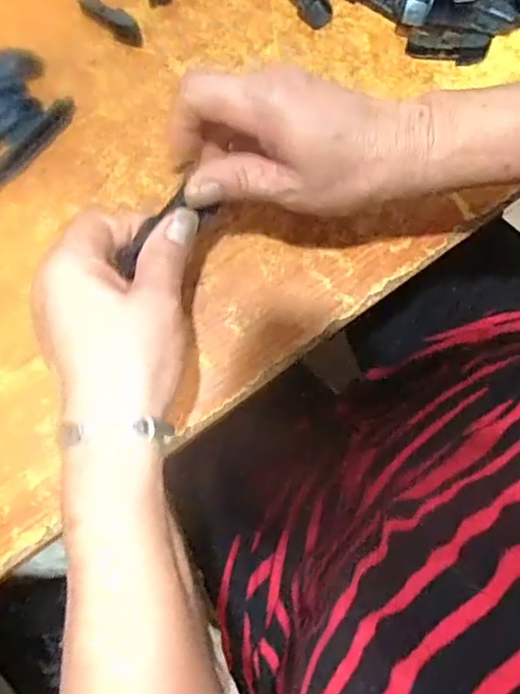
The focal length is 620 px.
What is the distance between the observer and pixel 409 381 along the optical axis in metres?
0.45

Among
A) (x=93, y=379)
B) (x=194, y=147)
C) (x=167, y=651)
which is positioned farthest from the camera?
(x=194, y=147)

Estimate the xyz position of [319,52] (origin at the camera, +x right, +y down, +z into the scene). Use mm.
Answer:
(38, -191, 390)

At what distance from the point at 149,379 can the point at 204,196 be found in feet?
0.32

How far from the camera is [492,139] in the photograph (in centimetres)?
27.5

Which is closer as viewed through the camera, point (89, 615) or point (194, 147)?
point (89, 615)

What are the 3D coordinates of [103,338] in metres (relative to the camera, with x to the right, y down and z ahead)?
(-0.069, -0.004, 0.271)

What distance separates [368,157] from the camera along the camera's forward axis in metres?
0.28

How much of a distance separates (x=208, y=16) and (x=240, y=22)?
0.87 inches

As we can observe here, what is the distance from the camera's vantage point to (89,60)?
1.281 feet

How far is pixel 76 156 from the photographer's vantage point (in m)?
0.38

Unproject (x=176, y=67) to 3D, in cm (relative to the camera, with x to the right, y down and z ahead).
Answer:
(-5.4, -18.1, 38.9)

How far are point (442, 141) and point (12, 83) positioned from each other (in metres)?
0.27

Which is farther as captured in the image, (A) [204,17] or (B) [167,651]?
(A) [204,17]

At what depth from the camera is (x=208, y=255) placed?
368 millimetres

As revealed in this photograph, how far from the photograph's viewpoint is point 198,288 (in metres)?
0.36

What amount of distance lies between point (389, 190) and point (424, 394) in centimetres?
18.8

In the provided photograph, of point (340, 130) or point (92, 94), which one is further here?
point (92, 94)

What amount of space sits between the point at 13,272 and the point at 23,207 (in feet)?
0.13

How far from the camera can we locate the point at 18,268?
36.4cm

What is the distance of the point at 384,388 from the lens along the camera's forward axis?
45.0 cm

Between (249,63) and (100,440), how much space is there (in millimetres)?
265

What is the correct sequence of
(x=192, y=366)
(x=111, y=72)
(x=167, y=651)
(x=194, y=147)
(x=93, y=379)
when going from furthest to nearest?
(x=111, y=72) > (x=192, y=366) > (x=194, y=147) > (x=93, y=379) > (x=167, y=651)
